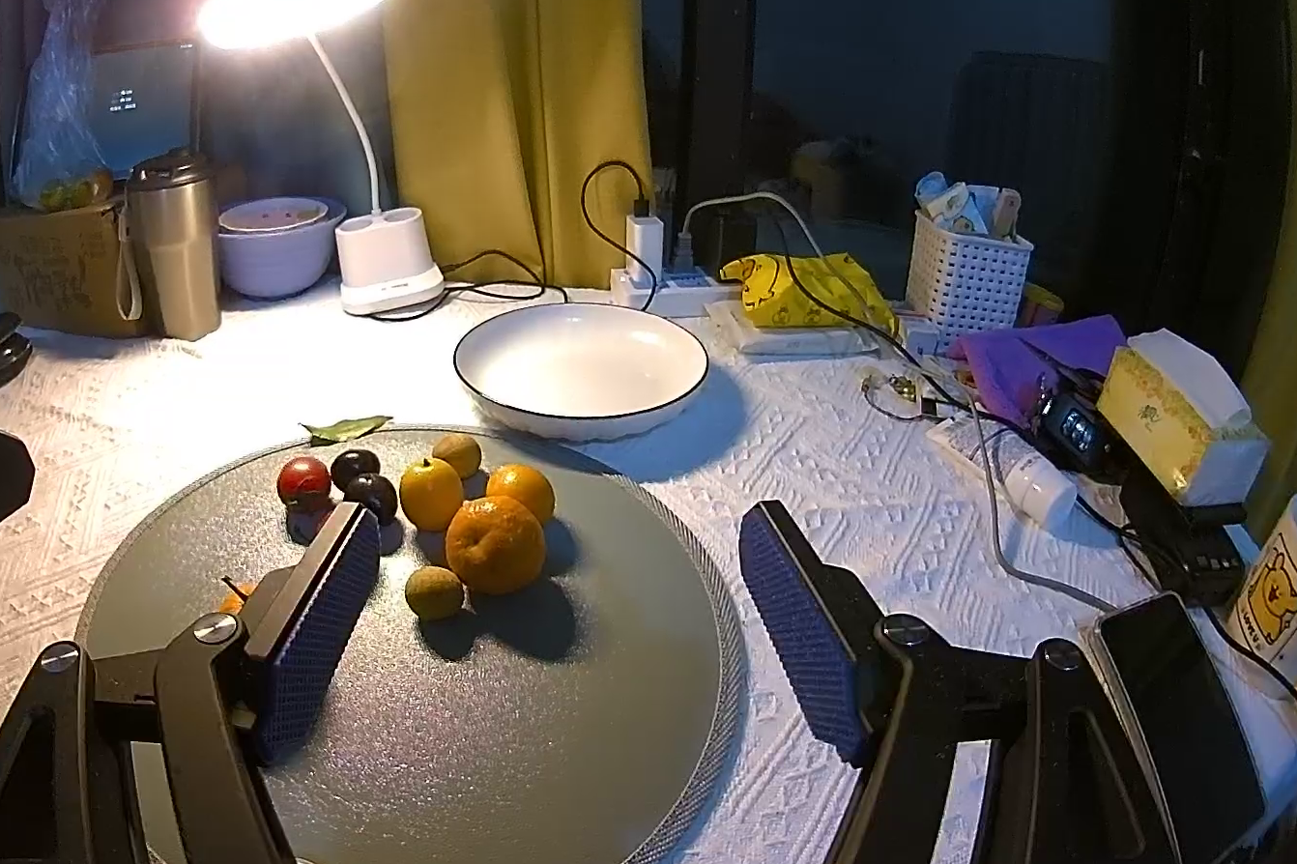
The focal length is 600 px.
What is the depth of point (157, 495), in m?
0.295
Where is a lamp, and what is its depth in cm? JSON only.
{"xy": [382, 250], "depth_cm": 56.6}
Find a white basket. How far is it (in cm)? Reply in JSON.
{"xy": [966, 281], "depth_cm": 42.9}
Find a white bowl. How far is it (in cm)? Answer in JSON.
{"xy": [586, 368], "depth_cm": 44.4}
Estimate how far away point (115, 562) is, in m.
0.238
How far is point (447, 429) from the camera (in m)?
0.378
